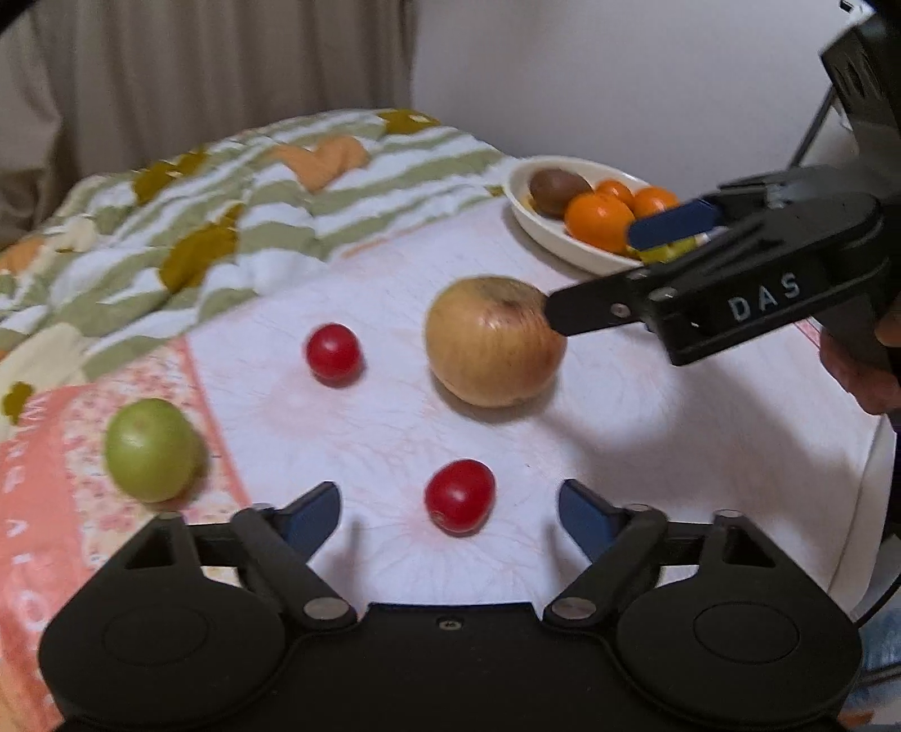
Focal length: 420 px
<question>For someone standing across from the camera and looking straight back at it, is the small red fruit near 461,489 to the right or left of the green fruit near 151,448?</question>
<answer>left</answer>
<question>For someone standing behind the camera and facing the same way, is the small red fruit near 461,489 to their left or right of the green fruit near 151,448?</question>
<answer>right</answer>
